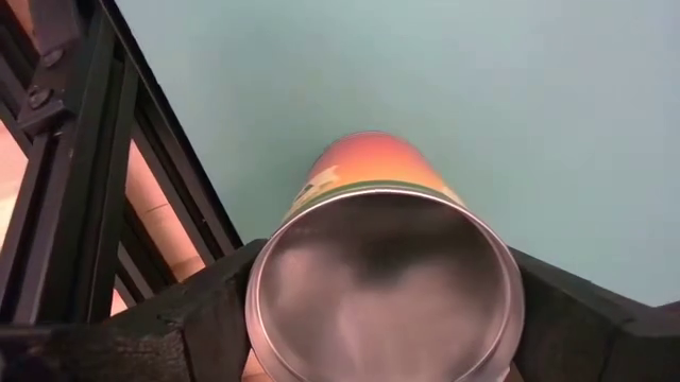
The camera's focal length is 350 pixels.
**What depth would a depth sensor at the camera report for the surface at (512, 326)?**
~83mm

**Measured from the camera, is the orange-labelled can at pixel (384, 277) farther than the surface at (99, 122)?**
nope

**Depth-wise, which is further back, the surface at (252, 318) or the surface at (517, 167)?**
the surface at (517, 167)

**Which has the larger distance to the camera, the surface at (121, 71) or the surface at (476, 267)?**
the surface at (121, 71)

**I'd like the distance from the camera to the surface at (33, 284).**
~86mm

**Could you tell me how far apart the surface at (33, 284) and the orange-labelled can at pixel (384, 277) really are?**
~90mm

